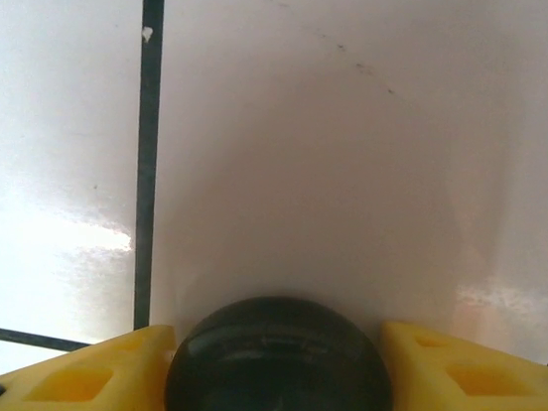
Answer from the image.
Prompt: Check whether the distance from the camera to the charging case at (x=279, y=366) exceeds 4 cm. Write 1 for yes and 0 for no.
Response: 1

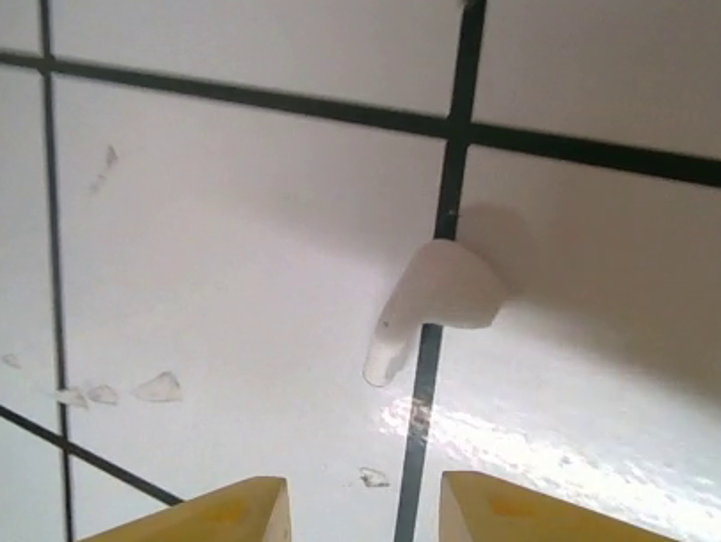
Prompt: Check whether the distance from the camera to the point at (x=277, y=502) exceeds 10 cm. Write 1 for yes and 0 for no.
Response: 0

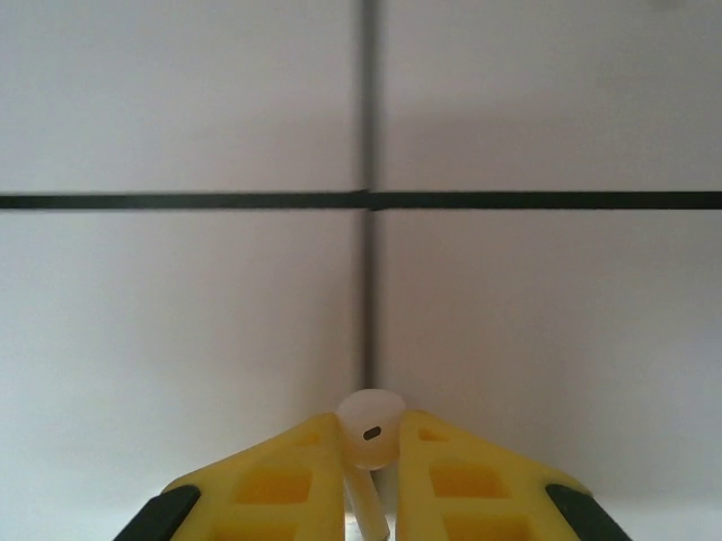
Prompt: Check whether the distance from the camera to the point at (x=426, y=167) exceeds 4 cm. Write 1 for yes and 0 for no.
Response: 1

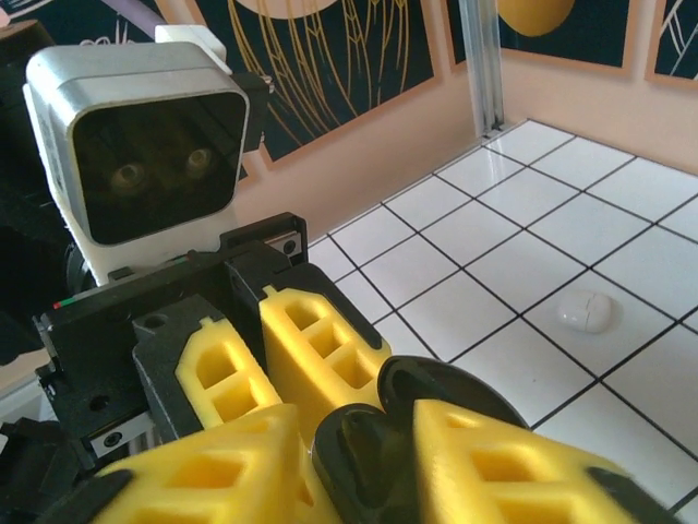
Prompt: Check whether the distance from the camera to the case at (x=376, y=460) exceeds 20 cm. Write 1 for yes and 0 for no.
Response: 0

